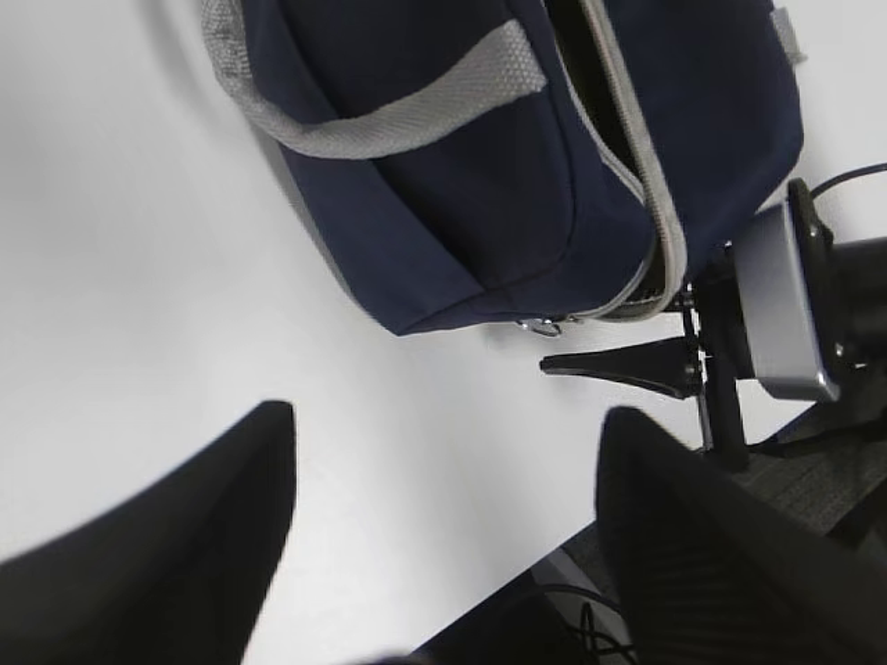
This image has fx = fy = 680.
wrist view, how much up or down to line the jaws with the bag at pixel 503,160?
3.9 centimetres up in the tool frame.
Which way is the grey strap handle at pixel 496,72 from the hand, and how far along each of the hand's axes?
Approximately 1.2 centimetres to the right, 6.6 centimetres up and 10.6 centimetres forward.
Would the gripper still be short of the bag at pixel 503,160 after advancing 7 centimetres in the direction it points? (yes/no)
yes
